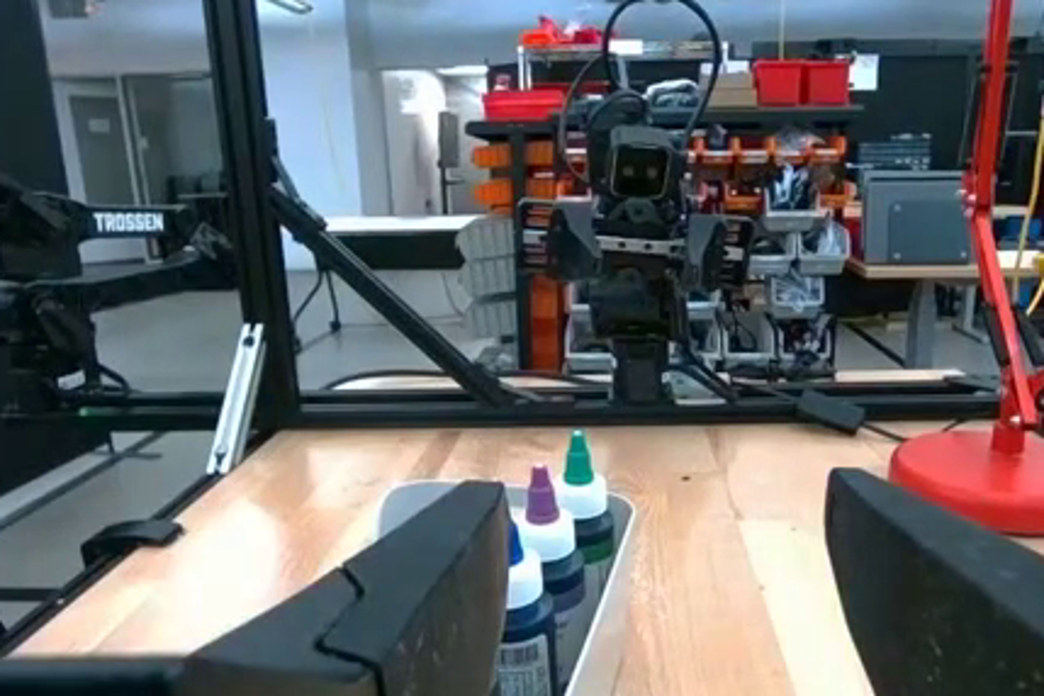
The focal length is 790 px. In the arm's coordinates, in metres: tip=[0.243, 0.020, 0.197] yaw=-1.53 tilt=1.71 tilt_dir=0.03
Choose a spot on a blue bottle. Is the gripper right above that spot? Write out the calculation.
Blue bottle: at (534, 612)
Where the gripper would land: below the image
Offset right in the image: about -0.038 m
Offset up in the image: about 0.176 m
Image right, in the arm's axes = (cos(yaw), sin(yaw)) = (cos(-1.53), sin(-1.53)) = (0.041, -0.999)
Image up, in the arm's axes = (-sin(yaw), cos(yaw)) = (0.999, 0.041)
Move = offset right * image right + offset up * image up = -0.038 * (0.041, -0.999) + 0.176 * (0.999, 0.041) = (0.174, 0.045) m
New position = tip + move = (0.243, 0.020) + (0.174, 0.045) = (0.417, 0.065) m
Length of the move = sqrt(0.174^2 + 0.045^2) = 0.180 m
Lined up (within 0.02 m)? 0.180 >= 0.02, so no
